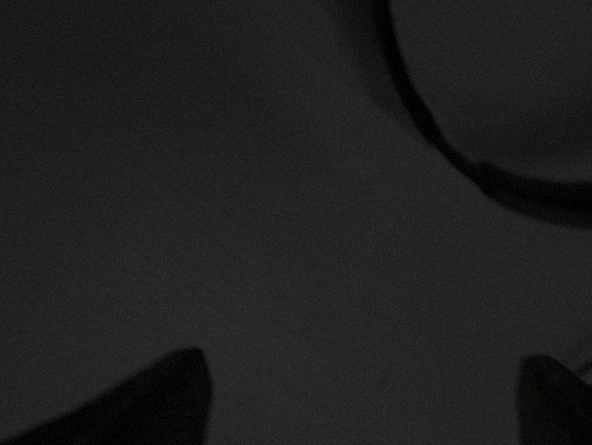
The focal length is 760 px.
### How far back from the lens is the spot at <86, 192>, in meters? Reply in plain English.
0.211 metres.

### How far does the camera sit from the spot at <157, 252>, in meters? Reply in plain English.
Roughly 0.220 metres.

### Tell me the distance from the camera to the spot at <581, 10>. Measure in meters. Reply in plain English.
That's 0.216 metres.

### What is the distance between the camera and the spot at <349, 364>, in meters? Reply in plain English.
Its depth is about 0.244 metres.

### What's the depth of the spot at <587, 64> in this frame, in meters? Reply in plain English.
I'd say 0.222 metres.

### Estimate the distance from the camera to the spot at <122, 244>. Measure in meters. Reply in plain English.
Looks like 0.217 metres.

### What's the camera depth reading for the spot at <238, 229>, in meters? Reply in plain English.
The spot at <238, 229> sits about 0.222 metres away.

